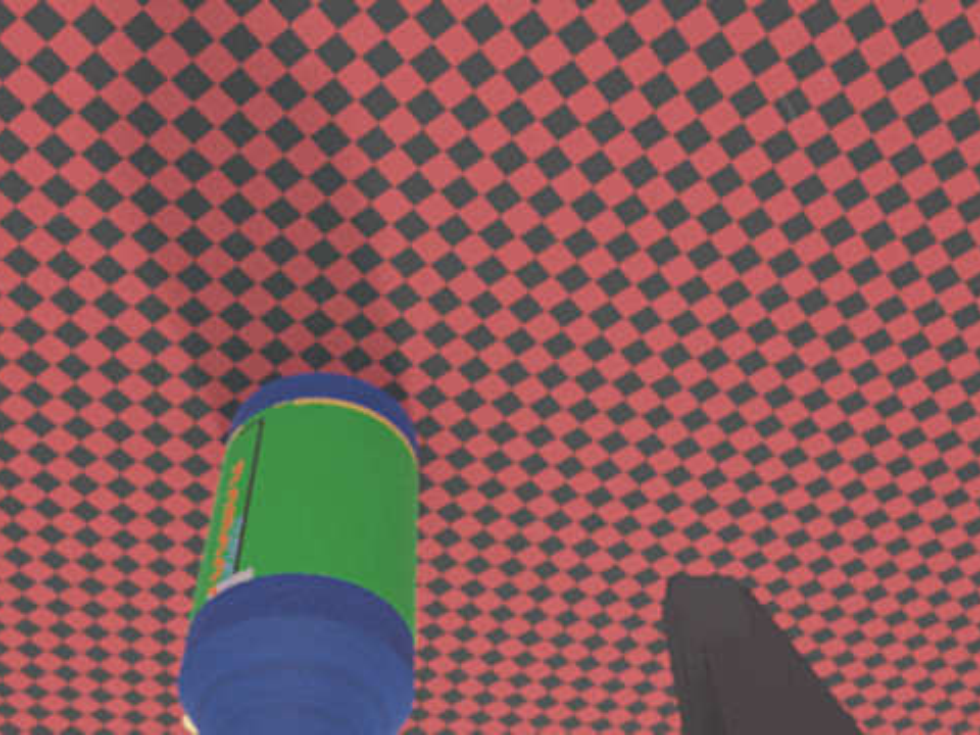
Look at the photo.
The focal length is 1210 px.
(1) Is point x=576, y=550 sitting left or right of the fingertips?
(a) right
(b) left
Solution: a
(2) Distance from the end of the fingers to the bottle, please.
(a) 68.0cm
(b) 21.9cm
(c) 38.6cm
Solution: b
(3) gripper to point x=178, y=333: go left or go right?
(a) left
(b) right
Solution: a
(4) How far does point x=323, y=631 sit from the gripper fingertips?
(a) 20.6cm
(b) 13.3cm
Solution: a
